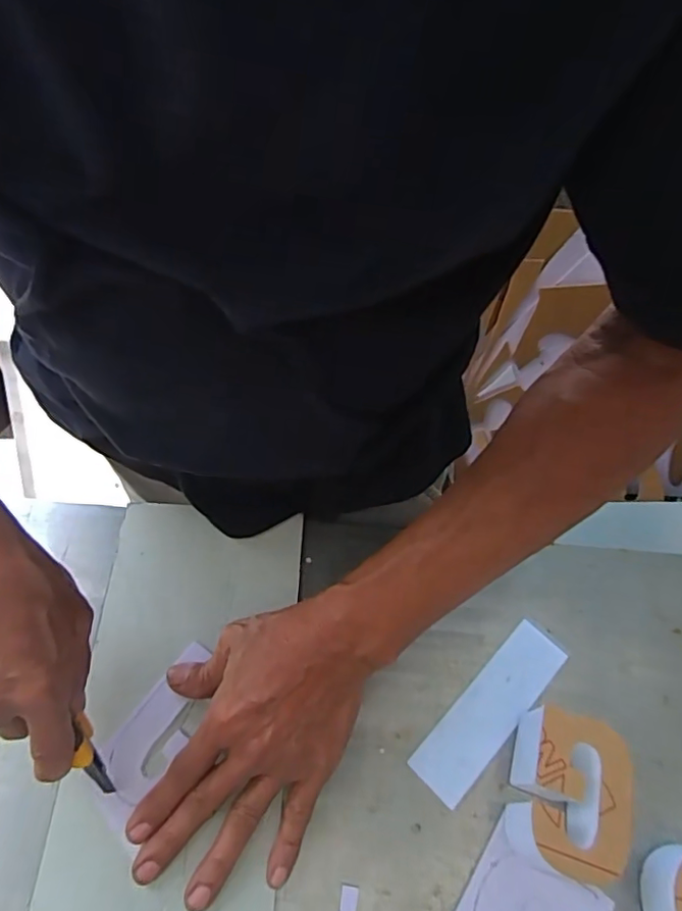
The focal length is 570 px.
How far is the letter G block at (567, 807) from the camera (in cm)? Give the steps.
Edge pixels: (567, 712), (567, 877)
Actual size ≈ 10.0 cm
Apparent size = 877 - 712 = 165 px
Distance from the camera = focal length * actual size / apparent size = 570 * 10.0 / 165 = 34.5 cm
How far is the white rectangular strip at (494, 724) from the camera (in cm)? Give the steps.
Edge pixels: (548, 638), (429, 788)
Actual size ≈ 13.1 cm
Apparent size = sqrt((548 - 429)^2 + (788 - 638)^2) = 191 px
Distance from the camera = focal length * actual size / apparent size = 570 * 13.1 / 191 = 39.1 cm
